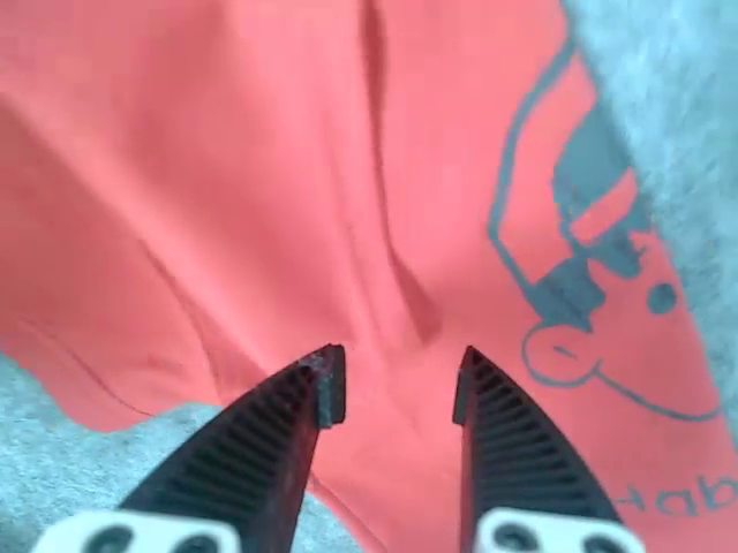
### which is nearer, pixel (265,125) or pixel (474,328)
pixel (265,125)

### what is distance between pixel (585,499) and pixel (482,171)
approx. 95mm

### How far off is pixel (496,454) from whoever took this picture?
approx. 93mm

